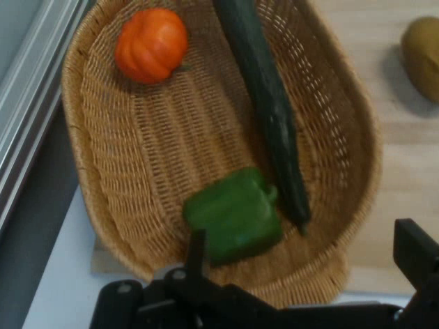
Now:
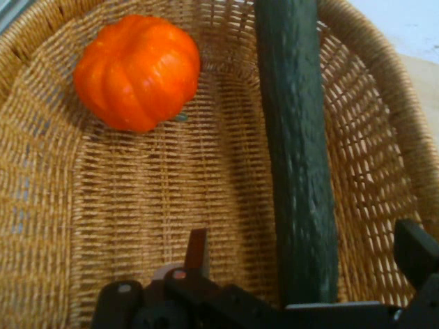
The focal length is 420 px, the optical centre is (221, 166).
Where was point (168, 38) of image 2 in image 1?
[162, 16]
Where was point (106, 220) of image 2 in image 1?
[158, 139]
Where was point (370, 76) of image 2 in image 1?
[290, 1]
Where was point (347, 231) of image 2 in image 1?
[304, 103]
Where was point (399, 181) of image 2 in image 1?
[321, 58]
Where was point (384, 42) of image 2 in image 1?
out of view
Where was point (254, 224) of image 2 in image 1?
[245, 115]
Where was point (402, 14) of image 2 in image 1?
out of view
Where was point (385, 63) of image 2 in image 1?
out of view
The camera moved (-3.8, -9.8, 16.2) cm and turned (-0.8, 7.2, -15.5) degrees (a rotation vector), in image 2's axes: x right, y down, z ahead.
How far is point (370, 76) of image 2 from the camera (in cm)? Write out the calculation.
Match in image 1: (290, 1)
Lens distortion: small
Without the rotation = (290, 1) rotated by (0.8, -7.2, 15.5) degrees = (279, 15)
Parallax in x = 279 - 370 = -91 px
Pixels from centre = 279 - 221 = 58 px
Depth = (focal length × move right - pixels from centre × move ahead) / parallax = (420 × (-3.8) - 58 × 16.2) / (-91) = (-1596 - 939.6) / (-91) = -2535.6 / (-91) = 27.9 cm
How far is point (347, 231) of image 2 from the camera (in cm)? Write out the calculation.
Match in image 1: (304, 103)
Lens distortion: small
Without the rotation = (304, 103) rotated by (0.8, -7.2, 15.5) degrees = (265, 115)
Parallax in y = 115 - 231 = -116 px
Pixels from centre = 115 - 166 = -51 px
Depth = (focal length × move down - pixels from centre × move ahead) / parallax = (420 × (-9.8) - (-51) × 16.2) / (-116) = (-4116 - (-826.2)) / (-116) = -3289.8 / (-116) = 28.4 cm
